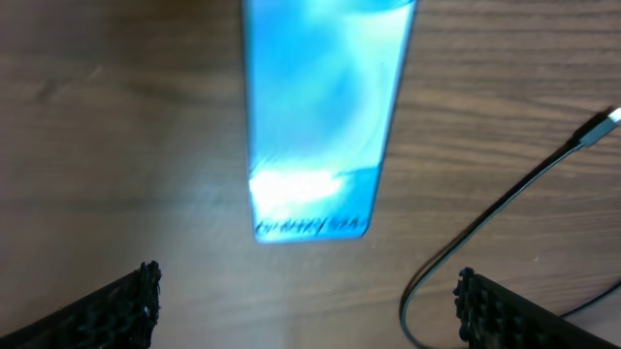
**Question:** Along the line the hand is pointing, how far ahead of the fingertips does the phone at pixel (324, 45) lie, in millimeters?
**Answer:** 82 millimeters.

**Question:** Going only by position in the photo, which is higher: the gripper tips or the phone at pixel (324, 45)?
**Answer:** The phone at pixel (324, 45).

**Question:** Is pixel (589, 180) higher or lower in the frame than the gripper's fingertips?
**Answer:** Higher.

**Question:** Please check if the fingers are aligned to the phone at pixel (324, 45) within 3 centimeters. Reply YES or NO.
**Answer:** NO.

